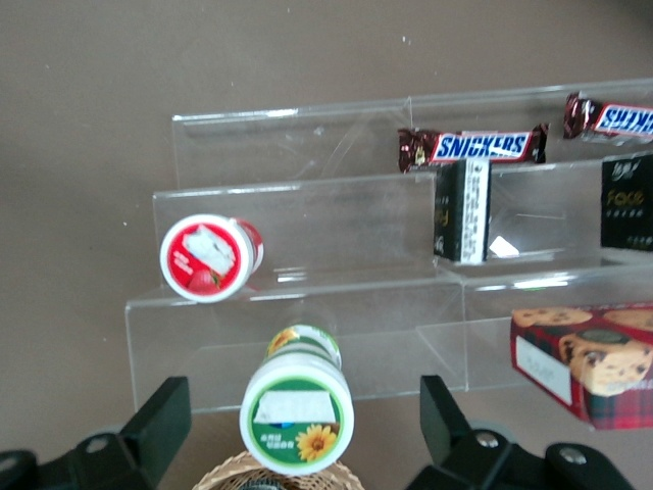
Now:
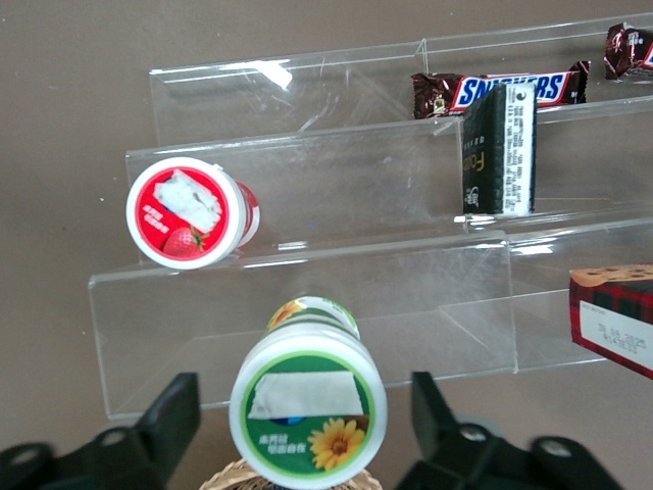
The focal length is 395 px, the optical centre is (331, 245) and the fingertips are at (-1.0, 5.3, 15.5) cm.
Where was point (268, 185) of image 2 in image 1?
[271, 225]
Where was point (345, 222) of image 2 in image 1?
[335, 258]
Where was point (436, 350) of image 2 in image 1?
[402, 370]
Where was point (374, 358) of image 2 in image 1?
[348, 378]
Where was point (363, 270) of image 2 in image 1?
[347, 304]
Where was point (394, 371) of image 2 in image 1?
[367, 385]
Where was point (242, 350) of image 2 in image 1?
[246, 365]
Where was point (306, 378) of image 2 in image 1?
[295, 395]
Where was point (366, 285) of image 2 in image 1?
[349, 315]
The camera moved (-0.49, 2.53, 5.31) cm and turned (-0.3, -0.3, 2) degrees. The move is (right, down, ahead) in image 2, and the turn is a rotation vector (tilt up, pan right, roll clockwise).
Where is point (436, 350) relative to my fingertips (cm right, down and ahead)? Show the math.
In image 1: (402, 370)
Lens distortion: small
Without the rotation = (402, 370) rotated by (0.3, 0.3, -2) degrees = (408, 365)
Shift in x = 408 - 436 = -28 px
Pixels from centre = 408 - 331 = 77 px
Depth = (focal length * move right - pixels from centre * move ahead) / shift = (395 * (-0.49) - 77 * 5.31) / (-28) = (-193.55 - 408.87) / (-28) = -602.42 / (-28) = 21.5 cm
Right of the camera = (x - centre x) * depth / focal length = (436 - 331) * 21.5 / 395 = 5.7 cm
Down from the camera = (y - centre y) * depth / focal length = (350 - 245) * 21.5 / 395 = 5.7 cm
Offset = (right, down, depth) - fingertips = (5.7, 5.7, 21.5) - (-1.0, 5.3, 15.5) = (6.7, 0.4, 6.0) cm
Between the fingers? no
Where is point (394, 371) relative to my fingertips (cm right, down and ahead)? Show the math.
In image 1: (367, 385)
Lens distortion: small
Without the rotation = (367, 385) rotated by (0.3, 0.3, -2) degrees = (374, 381)
Shift in x = 374 - 394 = -20 px
Pixels from centre = 374 - 331 = 43 px
Depth = (focal length * move right - pixels from centre * move ahead) / shift = (395 * (-0.49) - 43 * 5.31) / (-20) = (-193.55 - 228.33) / (-20) = -421.88 / (-20) = 21.1 cm
Right of the camera = (x - centre x) * depth / focal length = (394 - 331) * 21.1 / 395 = 3.4 cm
Down from the camera = (y - centre y) * depth / focal length = (371 - 245) * 21.1 / 395 = 6.7 cm
Offset = (right, down, depth) - fingertips = (3.4, 6.7, 21.1) - (-1.0, 5.3, 15.5) = (4.4, 1.4, 5.6) cm
Between the fingers? no
